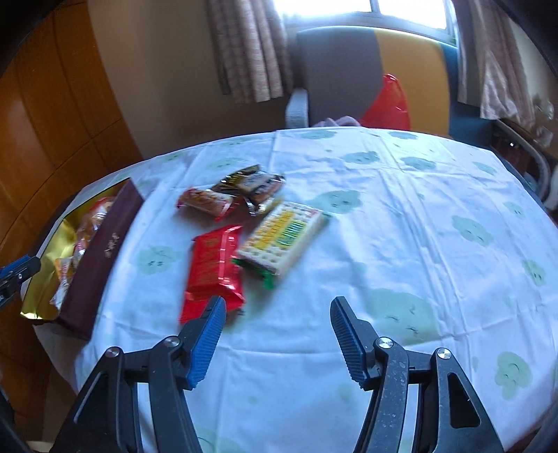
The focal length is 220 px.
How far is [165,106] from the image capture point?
1.178 m

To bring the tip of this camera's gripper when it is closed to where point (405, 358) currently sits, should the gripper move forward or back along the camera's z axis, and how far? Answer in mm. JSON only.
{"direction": "back", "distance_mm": 68}

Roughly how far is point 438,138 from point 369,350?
1.687ft

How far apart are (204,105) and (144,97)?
551 mm

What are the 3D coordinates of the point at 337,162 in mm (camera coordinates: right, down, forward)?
(91, -125, 307)

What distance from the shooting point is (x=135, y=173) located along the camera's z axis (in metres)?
0.464

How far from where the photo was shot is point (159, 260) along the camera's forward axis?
0.769ft

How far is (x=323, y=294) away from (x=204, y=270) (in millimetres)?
110

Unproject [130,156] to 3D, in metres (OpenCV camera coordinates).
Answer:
(-1.267, -0.742, 1.407)

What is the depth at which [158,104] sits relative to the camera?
1.166 m

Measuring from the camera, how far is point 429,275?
162mm

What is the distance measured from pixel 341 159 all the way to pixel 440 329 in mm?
277

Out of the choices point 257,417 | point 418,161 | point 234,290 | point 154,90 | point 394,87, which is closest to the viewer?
point 257,417

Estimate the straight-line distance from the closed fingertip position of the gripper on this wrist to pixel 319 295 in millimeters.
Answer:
57

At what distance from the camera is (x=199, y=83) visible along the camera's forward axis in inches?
41.20

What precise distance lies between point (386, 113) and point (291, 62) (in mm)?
671

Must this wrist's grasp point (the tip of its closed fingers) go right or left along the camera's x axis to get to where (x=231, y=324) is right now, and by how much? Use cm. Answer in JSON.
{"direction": "left", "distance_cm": 4.0}

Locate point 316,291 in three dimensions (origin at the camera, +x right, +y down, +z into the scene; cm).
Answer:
(3.3, 4.1, 17.7)

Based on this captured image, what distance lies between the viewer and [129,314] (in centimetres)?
18.4

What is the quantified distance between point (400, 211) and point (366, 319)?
5.57 inches

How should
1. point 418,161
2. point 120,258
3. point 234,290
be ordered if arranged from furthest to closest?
point 418,161 > point 120,258 > point 234,290

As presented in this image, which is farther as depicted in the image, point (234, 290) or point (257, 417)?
point (234, 290)

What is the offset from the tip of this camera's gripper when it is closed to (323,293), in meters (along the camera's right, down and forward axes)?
(0.037, 0.006, 0.046)

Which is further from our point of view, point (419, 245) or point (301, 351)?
point (419, 245)

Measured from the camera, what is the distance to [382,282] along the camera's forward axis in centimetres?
17.0

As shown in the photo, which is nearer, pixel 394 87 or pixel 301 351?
pixel 301 351

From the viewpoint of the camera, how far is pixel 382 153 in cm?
31.0
